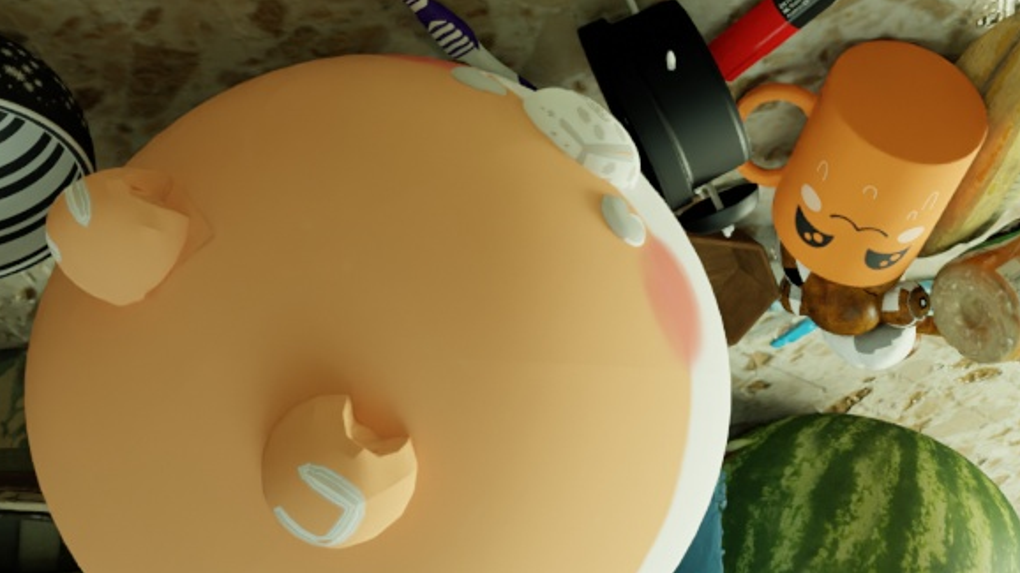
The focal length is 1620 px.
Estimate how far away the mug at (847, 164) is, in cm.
78.1
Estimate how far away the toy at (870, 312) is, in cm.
88.4
